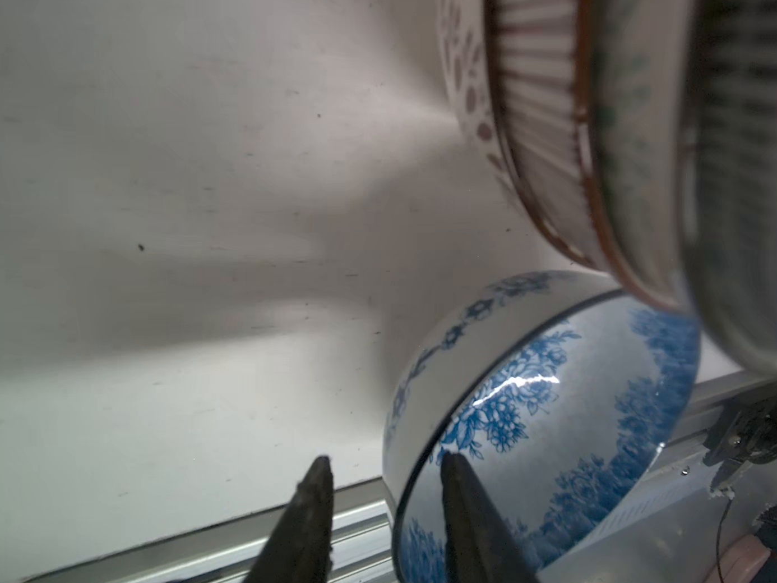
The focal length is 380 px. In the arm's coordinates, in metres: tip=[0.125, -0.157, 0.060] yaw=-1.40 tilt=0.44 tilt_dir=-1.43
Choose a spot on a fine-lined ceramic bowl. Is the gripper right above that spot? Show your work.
Fine-lined ceramic bowl: at (546, 383)
Spot straight below the gripper: (392, 472)
Gap right in the picture ≈ 0.078 m
Gap up in the picture ≈ -0.024 m, after correcting for the viewing angle (in raw pixels, the point is above the landing spot)
Picture right, in the arm's axes = (cos(yaw), sin(yaw)) = (cos(-1.40), sin(-1.40)) = (0.170, -0.985)
Picture up, in the arm's axes = (-sin(yaw), cos(yaw)) = (0.985, 0.170)
Move = gap right × picture right + gap up × picture up = 0.078 × (0.170, -0.985) + (-0.024) × (0.985, 0.170) = (-0.010, -0.081) m
New position = tip + move = (0.125, -0.157) + (-0.010, -0.081) = (0.115, -0.238) m
Length of the move = √((-0.010)² + (-0.081)²) = 0.082 m
Lined up (within 0.02 m)? 0.082 ≥ 0.02, so no
